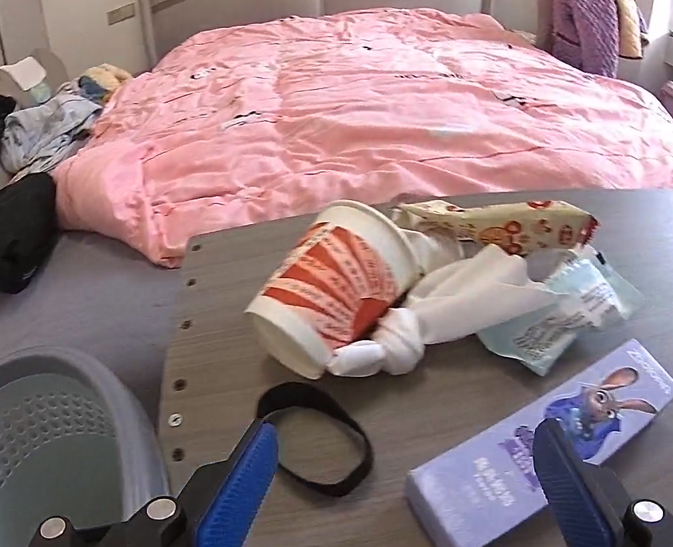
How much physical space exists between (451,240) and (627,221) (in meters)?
0.214

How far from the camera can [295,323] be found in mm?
192

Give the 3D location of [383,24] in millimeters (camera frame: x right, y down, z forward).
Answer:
(170, -1196, 1694)

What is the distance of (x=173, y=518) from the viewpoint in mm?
68

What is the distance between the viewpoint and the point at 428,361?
0.745 ft

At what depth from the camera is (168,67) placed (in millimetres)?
1531

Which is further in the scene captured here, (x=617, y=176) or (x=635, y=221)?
(x=617, y=176)

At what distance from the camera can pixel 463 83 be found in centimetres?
83.6

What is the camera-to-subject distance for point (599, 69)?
1305mm

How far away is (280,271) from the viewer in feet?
0.700

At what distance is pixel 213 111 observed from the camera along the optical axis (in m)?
0.916

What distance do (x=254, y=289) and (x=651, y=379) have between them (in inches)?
10.11

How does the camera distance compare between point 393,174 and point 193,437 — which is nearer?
point 193,437

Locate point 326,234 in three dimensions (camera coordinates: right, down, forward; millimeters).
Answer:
(-6, -21, 218)

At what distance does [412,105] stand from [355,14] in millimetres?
1473

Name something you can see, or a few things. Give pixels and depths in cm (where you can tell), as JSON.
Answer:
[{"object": "black band", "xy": [323, 442]}, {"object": "blue perforated basket", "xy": [10, 475]}, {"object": "paper cup", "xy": [330, 289], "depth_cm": 20.1}]

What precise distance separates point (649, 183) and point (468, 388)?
61.4 centimetres

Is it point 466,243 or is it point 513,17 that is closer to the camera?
point 466,243
